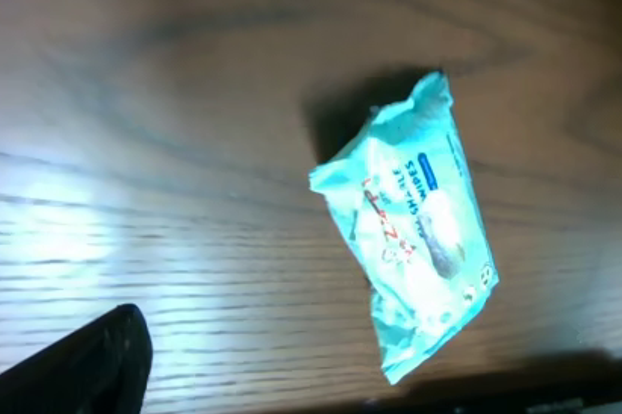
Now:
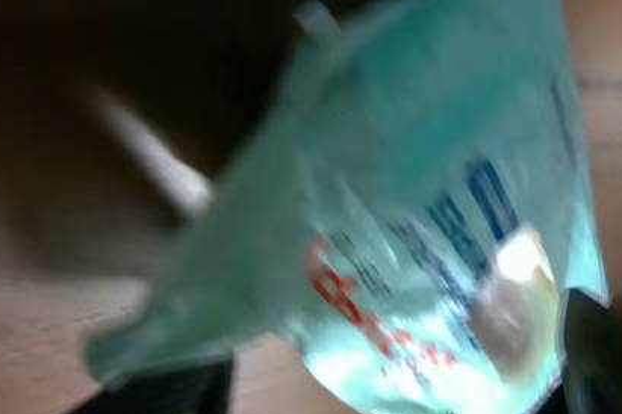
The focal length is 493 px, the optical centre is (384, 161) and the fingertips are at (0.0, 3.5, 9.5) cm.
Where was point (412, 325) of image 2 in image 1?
[397, 220]
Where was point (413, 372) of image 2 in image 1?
[396, 259]
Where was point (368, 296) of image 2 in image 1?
[382, 203]
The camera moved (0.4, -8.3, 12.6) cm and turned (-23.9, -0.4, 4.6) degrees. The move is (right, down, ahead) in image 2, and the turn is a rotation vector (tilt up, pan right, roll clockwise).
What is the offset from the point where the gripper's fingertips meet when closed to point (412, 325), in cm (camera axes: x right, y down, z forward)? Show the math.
Match in image 1: (397, 220)
Lens distortion: small
Without the rotation = (397, 220) rotated by (23.9, 0.4, -4.6) degrees = (397, 8)
Disparity in y = 8 − 325 = -317 px
Pixels from centre = 8 − 161 = -153 px
Depth = (focal length × move down − pixels from centre × move ahead) / disparity = (493 × (-8.3) − (-153) × 12.6) / (-317) = (-4091.9 − (-1927.8)) / (-317) = -2164.1 / (-317) = 6.8 cm
Right of the camera = (x − centre x) × depth / focal length = (412 − 384) × 6.8 / 493 = 0.4 cm
Down from the camera = (y − centre y) × depth / focal length = (325 − 161) × 6.8 / 493 = 2.3 cm
From the fingertips = (right, down, depth) − fingertips = (0.4, 2.3, 6.8) − (0.0, 3.5, 9.5) = (0.4, -1.2, -2.7) cm
Would the fingertips close on that exact spot? no
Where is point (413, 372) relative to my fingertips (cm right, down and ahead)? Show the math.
Match in image 1: (396, 259)
Lens distortion: small
Without the rotation = (396, 259) rotated by (23.9, 0.4, -4.6) degrees = (399, 49)
Disparity in y = 49 − 372 = -323 px
Pixels from centre = 49 − 161 = -112 px
Depth = (focal length × move down − pixels from centre × move ahead) / disparity = (493 × (-8.3) − (-112) × 12.6) / (-323) = (-4091.9 − (-1411.2)) / (-323) = -2680.7 / (-323) = 8.3 cm
Right of the camera = (x − centre x) × depth / focal length = (413 − 384) × 8.3 / 493 = 0.5 cm
Down from the camera = (y − centre y) × depth / focal length = (372 − 161) × 8.3 / 493 = 3.6 cm
From the fingertips = (right, down, depth) − fingertips = (0.5, 3.6, 8.3) − (0.0, 3.5, 9.5) = (0.5, 0.1, -1.2) cm
Would the fingertips close on that exact spot? yes
